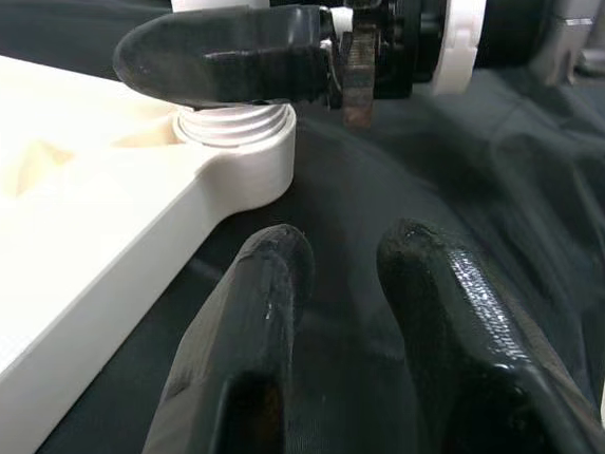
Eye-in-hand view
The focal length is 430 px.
Please report the distance between the lens and the spot at (424, 33).
Options: 5 inches | 3 inches
5 inches
Under 3.9 inches from the camera, the spot at (337, 434)?
Options: Yes | No
No
Estimate the camera's range to the spot at (35, 421).
Options: 4 inches | 2 inches | 3 inches
4 inches
